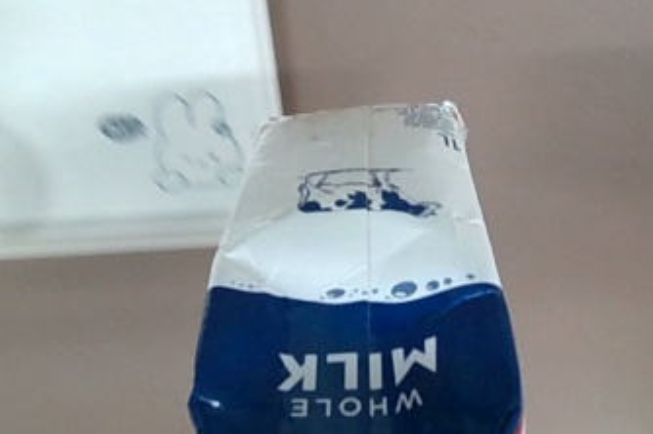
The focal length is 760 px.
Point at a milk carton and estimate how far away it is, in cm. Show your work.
Position in the image: (356, 399)
Endpoints: (193, 389), (520, 402)
Size in the image = sqrt((520 - 193)**2 + (402 - 389)**2) = 327 px
True size ~ 5.6 cm
Depth = focal length * true size / size in the image = 760 * 5.6 / 327 = 13.0 cm
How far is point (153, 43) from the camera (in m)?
0.45
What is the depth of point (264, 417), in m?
0.12
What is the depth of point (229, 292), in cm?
14.5
